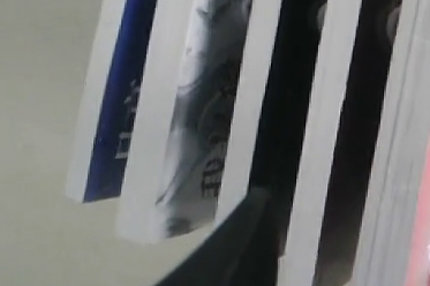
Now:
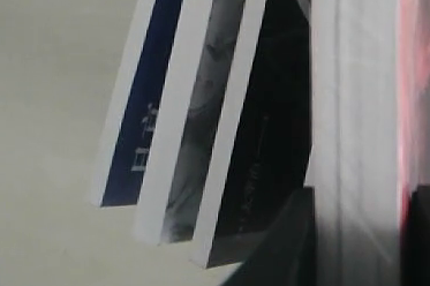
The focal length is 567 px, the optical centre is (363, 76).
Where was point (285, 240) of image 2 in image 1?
on the gripper
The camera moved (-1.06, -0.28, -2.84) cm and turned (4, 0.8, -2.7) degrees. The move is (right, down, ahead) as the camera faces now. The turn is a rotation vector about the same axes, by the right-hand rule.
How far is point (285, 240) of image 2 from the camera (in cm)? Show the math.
In image 1: it moves with the camera, so can't triangulate
Estimated depth ~ 9.2 cm
